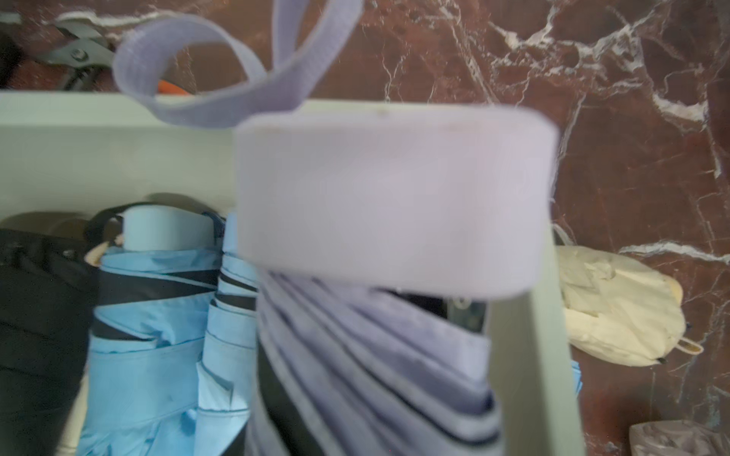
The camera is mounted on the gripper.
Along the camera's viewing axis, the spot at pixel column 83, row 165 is 4 in out.
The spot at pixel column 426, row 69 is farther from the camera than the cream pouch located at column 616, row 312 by 4 in.
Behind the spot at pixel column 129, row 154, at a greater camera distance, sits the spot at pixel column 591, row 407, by 5 in.
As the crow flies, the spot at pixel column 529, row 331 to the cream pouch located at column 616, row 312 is 6 in.
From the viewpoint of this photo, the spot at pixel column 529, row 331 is 3 in away.
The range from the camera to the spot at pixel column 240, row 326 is 5 in.
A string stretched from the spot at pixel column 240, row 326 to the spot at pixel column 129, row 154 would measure 3 in.
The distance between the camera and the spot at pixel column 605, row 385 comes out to 9 in.
